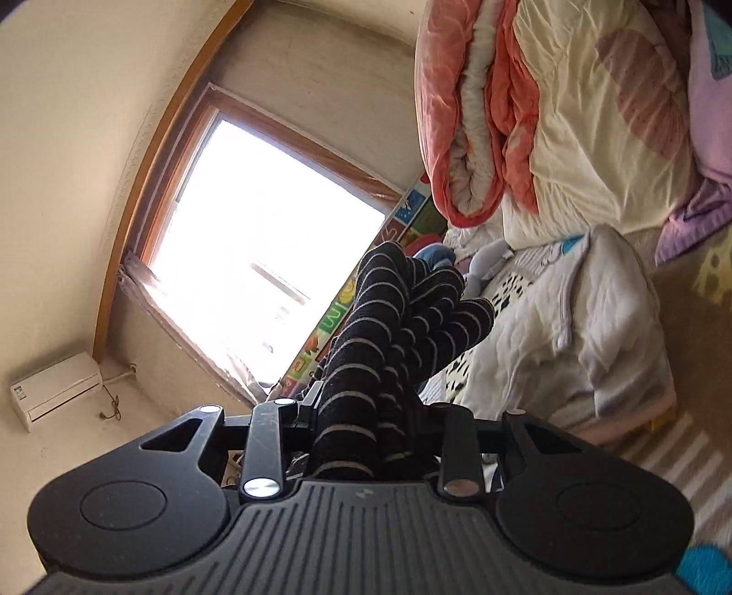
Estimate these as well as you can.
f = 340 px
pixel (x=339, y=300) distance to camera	173 centimeters
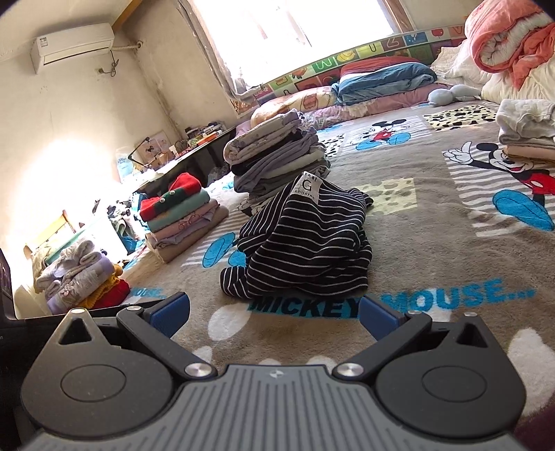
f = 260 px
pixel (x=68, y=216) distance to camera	137 centimeters
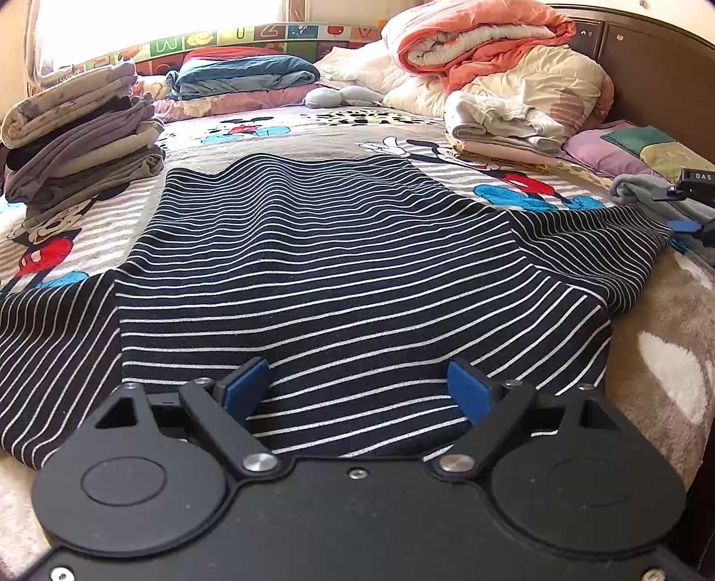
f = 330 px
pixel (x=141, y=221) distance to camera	27 centimeters
